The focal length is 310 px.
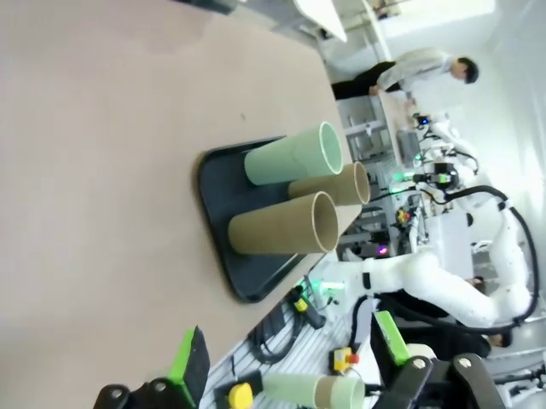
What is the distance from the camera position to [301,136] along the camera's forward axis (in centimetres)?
48.0

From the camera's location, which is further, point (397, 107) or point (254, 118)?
point (397, 107)

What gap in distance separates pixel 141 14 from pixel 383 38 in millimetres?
3449

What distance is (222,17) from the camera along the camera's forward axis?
56.7 centimetres

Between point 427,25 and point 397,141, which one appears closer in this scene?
point 397,141

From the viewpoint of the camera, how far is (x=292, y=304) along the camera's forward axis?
879 mm

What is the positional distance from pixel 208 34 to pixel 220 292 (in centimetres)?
46.9

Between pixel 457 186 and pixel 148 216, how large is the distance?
2.917 ft

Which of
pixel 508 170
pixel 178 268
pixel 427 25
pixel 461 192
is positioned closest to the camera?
pixel 178 268

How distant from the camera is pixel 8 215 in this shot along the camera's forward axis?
0.23 meters

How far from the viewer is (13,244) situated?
0.744ft

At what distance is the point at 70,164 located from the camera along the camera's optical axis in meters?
0.29

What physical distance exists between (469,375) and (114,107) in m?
0.42

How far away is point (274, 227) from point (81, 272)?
0.26 metres

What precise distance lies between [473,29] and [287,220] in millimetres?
4362

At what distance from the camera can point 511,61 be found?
9.801 ft

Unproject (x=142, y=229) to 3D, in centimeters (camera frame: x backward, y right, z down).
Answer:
(-36.5, -16.3, 2.5)

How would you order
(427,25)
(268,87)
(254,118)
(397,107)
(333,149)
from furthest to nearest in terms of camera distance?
(427,25) > (397,107) > (268,87) > (254,118) > (333,149)

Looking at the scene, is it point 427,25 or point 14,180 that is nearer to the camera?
point 14,180

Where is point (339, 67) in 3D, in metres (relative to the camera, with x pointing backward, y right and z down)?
(-3.912, 0.917, -1.955)

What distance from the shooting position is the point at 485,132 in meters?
3.86

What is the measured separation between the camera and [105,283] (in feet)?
1.01

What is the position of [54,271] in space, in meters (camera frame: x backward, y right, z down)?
(-0.261, -0.226, 0.064)
